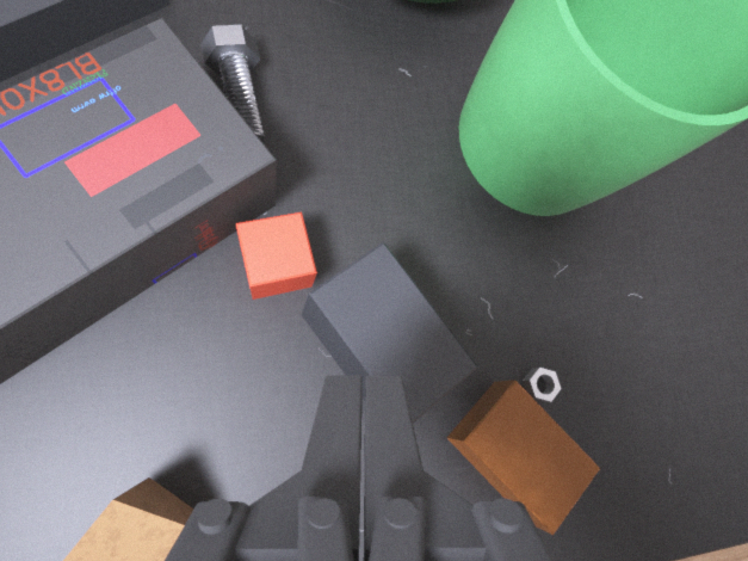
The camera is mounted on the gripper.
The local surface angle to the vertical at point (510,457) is 90 deg.
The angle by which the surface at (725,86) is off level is 89 deg.
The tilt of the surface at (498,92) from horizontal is 87 deg.
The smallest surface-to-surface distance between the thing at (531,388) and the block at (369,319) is 5 cm.
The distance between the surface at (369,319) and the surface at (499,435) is 9 cm.
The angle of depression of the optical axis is 72 deg.
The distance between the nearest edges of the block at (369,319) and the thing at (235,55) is 8 cm.
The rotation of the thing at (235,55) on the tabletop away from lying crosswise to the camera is 76 deg.
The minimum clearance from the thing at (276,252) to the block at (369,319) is 1 cm.
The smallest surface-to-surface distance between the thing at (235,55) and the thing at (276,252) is 5 cm.
